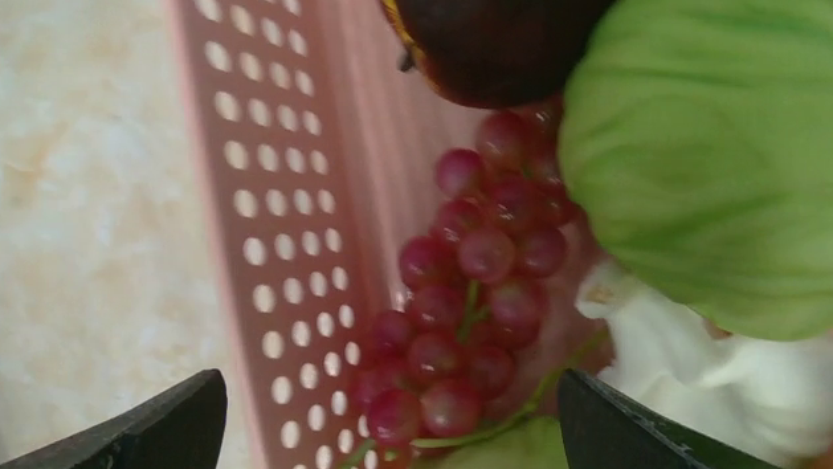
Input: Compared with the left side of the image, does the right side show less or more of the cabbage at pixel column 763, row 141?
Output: more
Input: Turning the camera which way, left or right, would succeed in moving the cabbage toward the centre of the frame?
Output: right
